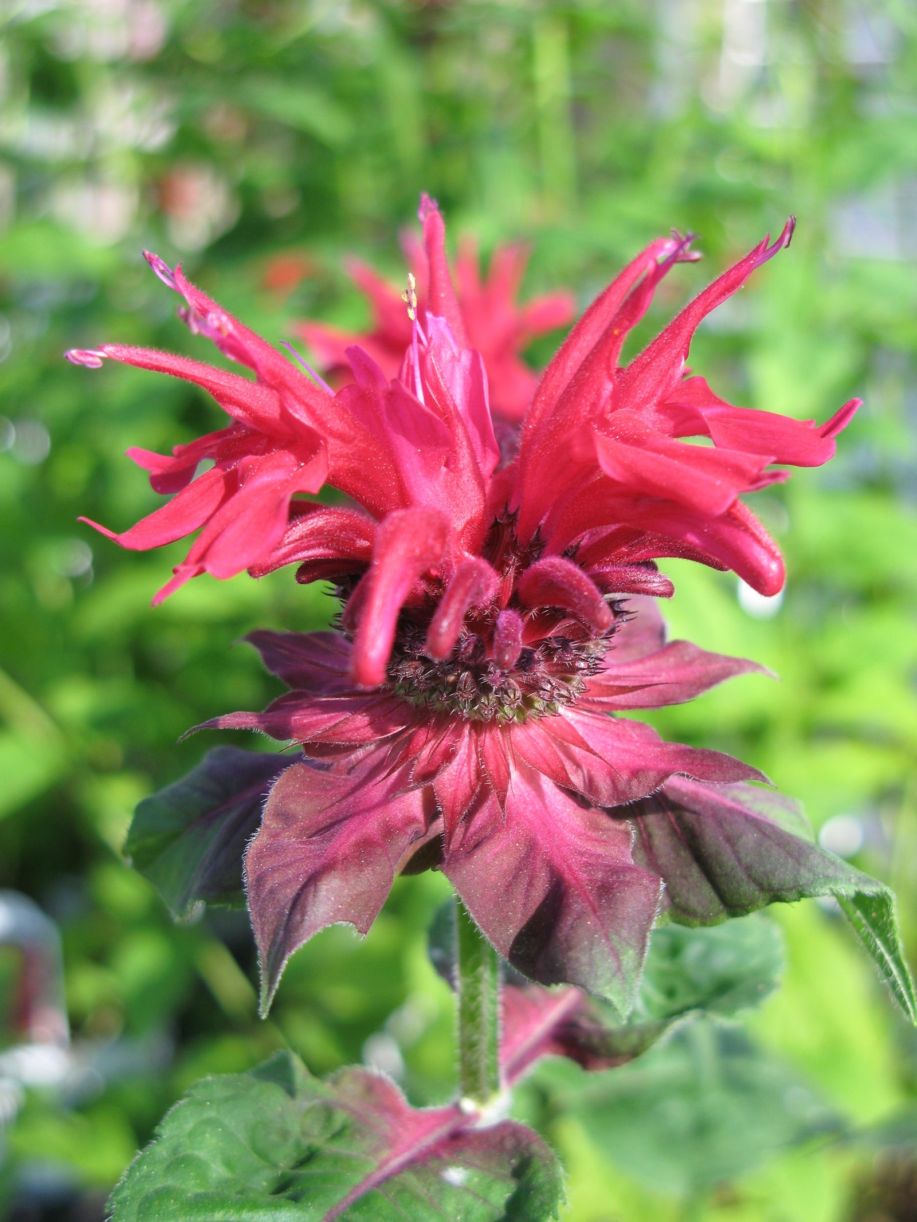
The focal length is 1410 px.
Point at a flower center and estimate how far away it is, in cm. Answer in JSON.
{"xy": [492, 683], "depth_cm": 10.4}
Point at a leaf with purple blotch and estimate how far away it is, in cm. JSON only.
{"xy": [328, 856], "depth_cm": 10.1}
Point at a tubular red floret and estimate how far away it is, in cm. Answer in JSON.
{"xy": [394, 584], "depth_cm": 9.5}
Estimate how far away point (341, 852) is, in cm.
10.1
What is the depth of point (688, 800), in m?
0.111
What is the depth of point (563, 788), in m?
0.108
